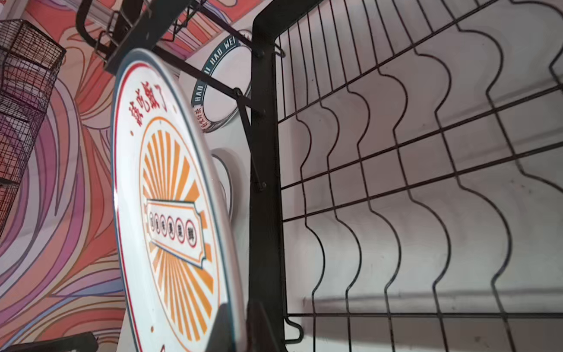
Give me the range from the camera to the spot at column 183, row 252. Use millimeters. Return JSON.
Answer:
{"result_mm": 135}
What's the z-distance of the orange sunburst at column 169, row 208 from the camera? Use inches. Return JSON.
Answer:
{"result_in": 5.7}
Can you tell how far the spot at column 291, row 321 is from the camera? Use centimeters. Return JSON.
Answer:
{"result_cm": 30.7}
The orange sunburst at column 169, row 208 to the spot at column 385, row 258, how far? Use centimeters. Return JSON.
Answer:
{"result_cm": 19.5}
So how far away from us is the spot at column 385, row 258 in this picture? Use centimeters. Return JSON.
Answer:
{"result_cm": 26.8}
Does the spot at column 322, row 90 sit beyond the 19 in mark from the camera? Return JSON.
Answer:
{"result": false}
